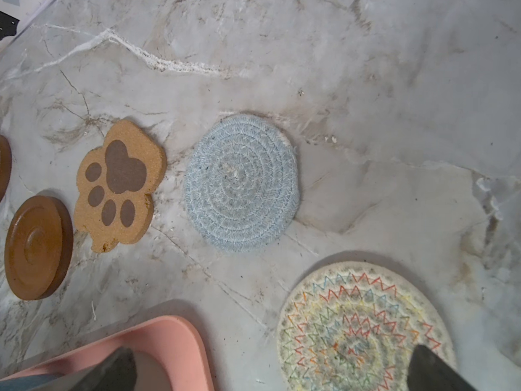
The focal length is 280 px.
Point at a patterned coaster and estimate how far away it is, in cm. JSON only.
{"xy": [242, 195], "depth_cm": 22.9}
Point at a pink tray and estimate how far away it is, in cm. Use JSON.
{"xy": [167, 337], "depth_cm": 23.6}
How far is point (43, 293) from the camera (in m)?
0.30
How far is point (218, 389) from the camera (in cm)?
21.8
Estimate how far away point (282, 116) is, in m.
0.23
